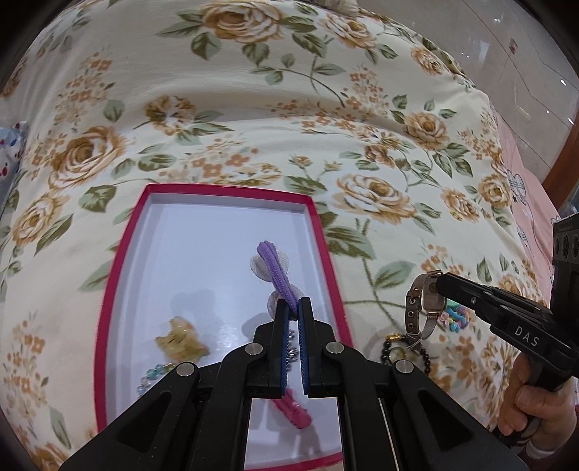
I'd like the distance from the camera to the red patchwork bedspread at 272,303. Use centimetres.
Can't see any red patchwork bedspread
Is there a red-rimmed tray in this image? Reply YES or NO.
YES
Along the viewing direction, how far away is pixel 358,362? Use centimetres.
6.9 centimetres
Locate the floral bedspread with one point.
253,109
